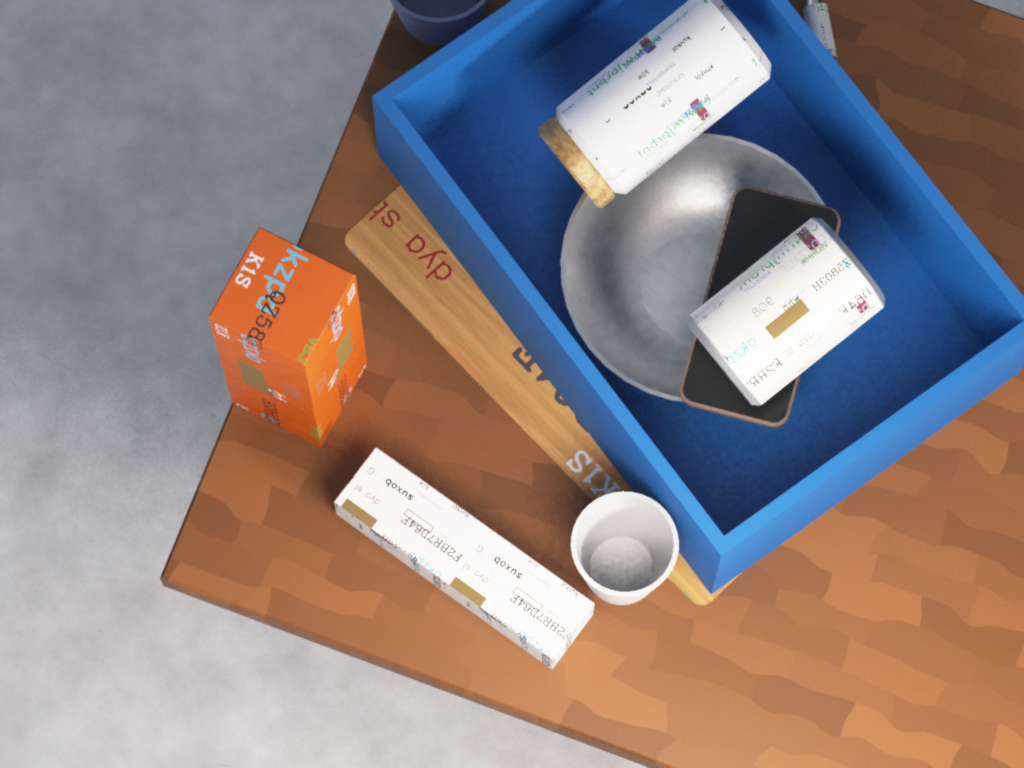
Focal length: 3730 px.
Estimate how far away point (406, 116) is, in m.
2.49
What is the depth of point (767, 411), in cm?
243.9
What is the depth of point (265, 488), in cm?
249.2
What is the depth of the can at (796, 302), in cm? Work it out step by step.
True size ~ 11.0 cm
Edges: (719, 365), (854, 257)
Size in pixels = sqrt((854 - 719)**2 + (365 - 257)**2) = 173 px
Depth = focal length * true size / size in pixels = 3730 * 11.0 / 173 = 237.2 cm
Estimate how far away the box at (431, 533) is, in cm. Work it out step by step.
True size ~ 18.0 cm
Edges: (353, 478), (575, 637)
Size in pixels = sqrt((575 - 353)**2 + (637 - 478)**2) = 273 px
Depth = focal length * true size / size in pixels = 3730 * 18.0 / 273 = 245.9 cm
